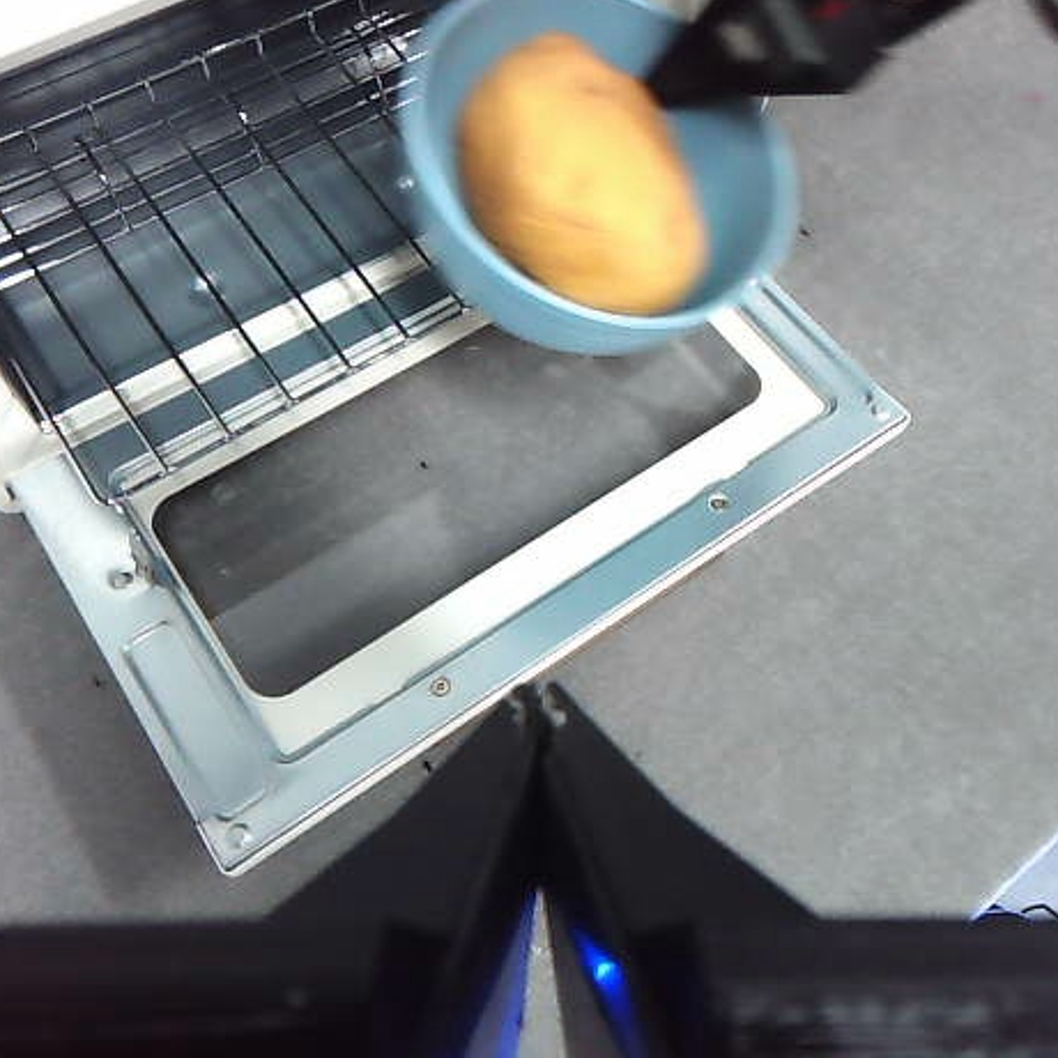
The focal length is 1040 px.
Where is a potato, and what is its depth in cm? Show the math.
Location: (578, 189)
Edges: (470, 97), (705, 264)
Apparent span = sqrt((705 - 470)^2 + (264 - 97)^2) = 288 px
Physical span ≈ 9.5 cm
Distance from the camera = focal length * physical span / apparent span = 1040 * 9.5 / 288 = 34.3 cm
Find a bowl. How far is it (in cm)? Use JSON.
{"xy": [732, 143], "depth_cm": 36.0}
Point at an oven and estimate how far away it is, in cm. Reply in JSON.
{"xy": [256, 596], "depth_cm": 40.3}
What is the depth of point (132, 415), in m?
0.380
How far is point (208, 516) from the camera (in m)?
0.418
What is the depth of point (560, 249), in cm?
33.6
